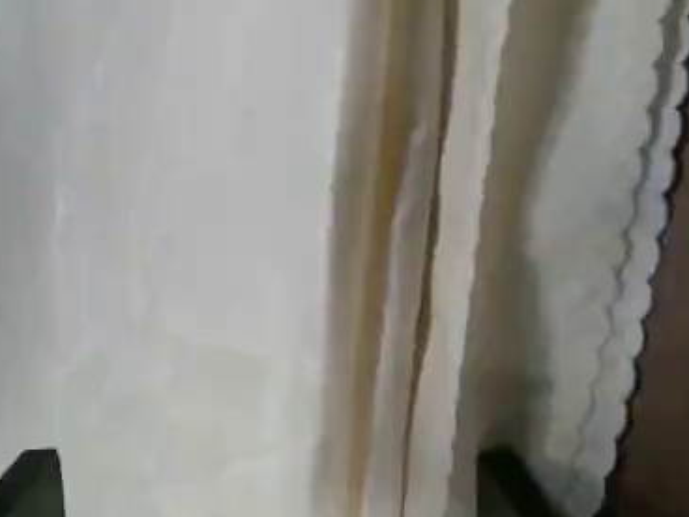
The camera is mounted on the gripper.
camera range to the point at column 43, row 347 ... 0.318 meters
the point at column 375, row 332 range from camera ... 0.164 meters
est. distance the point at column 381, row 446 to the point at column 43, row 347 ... 0.208 meters
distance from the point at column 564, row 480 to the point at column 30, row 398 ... 0.269 meters
